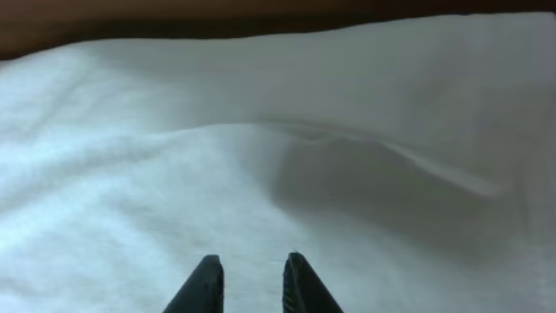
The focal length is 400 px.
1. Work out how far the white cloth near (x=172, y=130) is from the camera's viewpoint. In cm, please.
12.9
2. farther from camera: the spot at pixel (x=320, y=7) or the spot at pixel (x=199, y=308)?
spot at pixel (x=320, y=7)
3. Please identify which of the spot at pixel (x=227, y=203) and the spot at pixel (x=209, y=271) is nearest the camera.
spot at pixel (x=209, y=271)
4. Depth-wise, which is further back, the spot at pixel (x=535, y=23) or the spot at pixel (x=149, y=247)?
spot at pixel (x=149, y=247)
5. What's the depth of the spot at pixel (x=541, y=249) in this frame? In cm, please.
11.5
